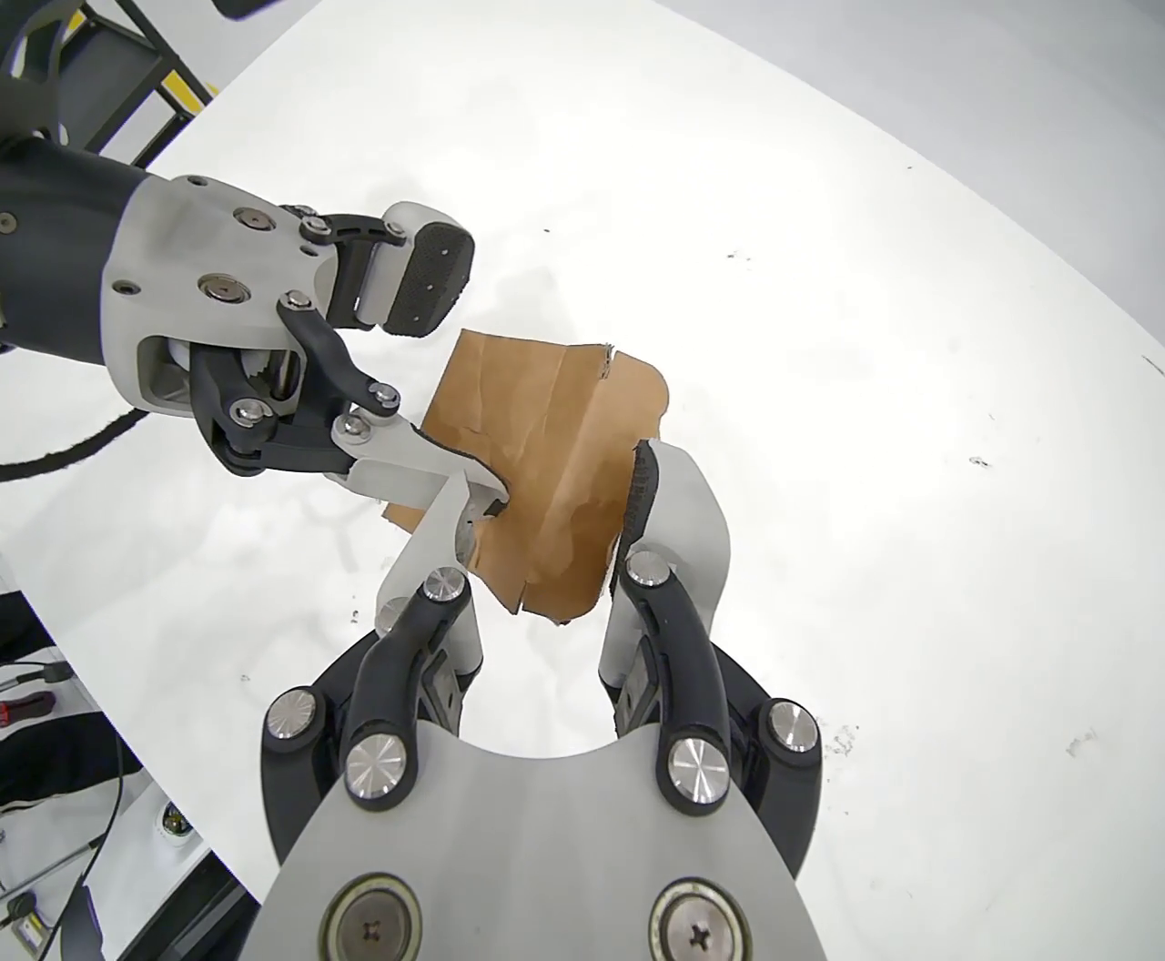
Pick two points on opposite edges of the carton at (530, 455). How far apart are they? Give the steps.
Actual size ~ 8.4 cm
Edge pixels: (484, 583), (571, 345)
Size in pixels = sqrt((571 - 484)**2 + (583 - 345)**2) = 253 px
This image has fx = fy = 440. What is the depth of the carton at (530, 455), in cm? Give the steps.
Depth = focal length * actual size / size in pixels = 440 * 8.4 / 253 = 14.6 cm
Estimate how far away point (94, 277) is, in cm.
10.3
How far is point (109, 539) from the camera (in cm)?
27.5
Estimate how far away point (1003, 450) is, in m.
0.216
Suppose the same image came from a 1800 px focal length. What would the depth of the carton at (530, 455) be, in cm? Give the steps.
Depth = focal length * actual size / size in pixels = 1800 * 8.4 / 253 = 59.8 cm
